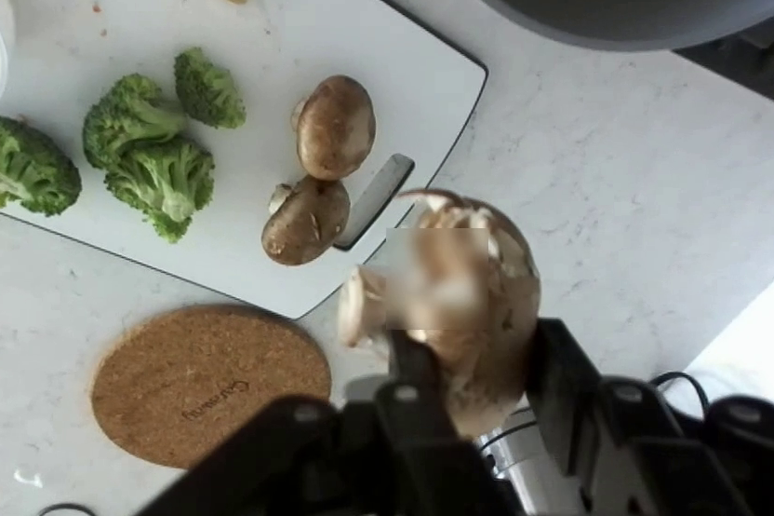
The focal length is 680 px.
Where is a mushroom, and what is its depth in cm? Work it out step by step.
Position in the image: (334, 122)
Edge pixels: (335, 75), (335, 180)
Size in pixels = 180 - 75 = 105 px
Real size ≈ 5.3 cm
Depth = focal length × real size / size in pixels = 680 × 5.3 / 105 = 34.3 cm
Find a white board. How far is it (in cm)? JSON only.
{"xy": [313, 29], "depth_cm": 35.6}
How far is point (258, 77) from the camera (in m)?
0.365
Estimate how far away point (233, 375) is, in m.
0.508
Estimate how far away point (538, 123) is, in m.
0.428
